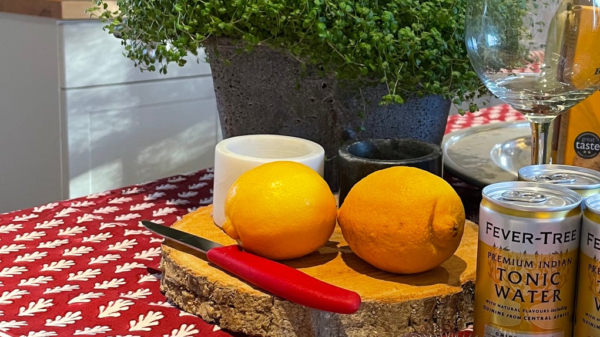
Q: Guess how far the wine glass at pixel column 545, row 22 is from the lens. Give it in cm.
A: roughly 63.0 centimeters
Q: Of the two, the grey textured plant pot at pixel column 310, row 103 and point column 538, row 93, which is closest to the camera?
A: point column 538, row 93
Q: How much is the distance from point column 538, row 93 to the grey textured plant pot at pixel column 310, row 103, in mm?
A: roughly 177 millimeters
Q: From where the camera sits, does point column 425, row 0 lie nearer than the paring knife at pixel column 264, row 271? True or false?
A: false
